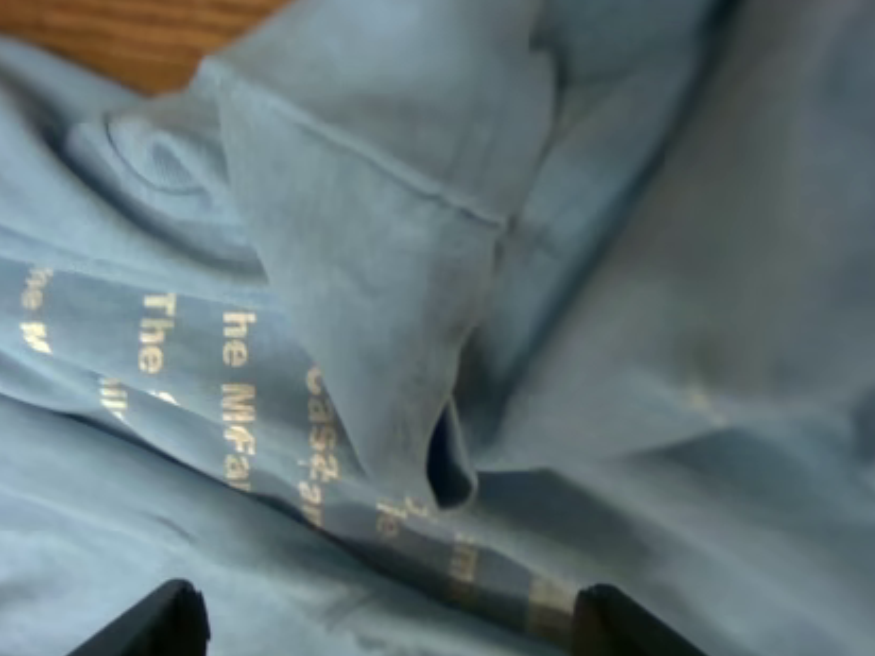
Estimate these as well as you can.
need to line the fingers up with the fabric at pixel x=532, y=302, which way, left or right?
Right!
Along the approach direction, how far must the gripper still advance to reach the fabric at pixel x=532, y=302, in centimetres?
5cm or so.
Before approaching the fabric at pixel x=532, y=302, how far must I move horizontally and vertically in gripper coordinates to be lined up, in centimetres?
Move the gripper 3cm right and 3cm up.
